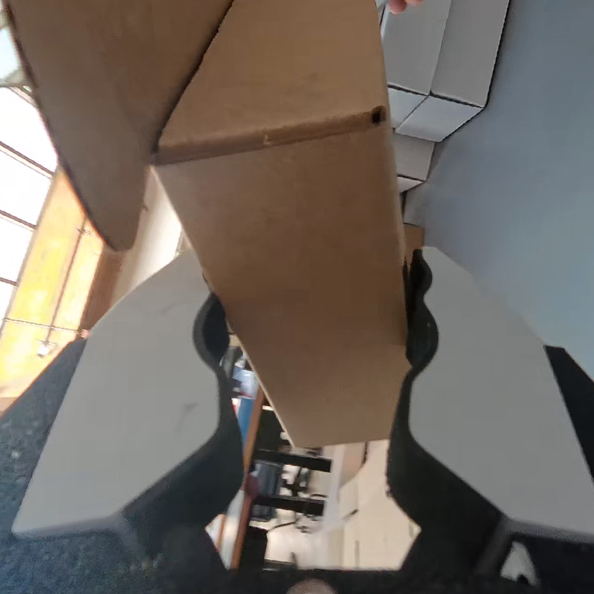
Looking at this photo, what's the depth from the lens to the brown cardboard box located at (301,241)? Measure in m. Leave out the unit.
0.091
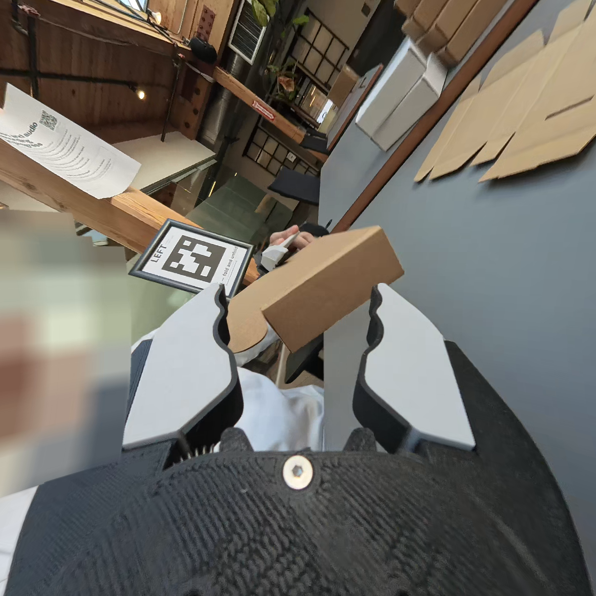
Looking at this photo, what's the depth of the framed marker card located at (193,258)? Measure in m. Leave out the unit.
0.798
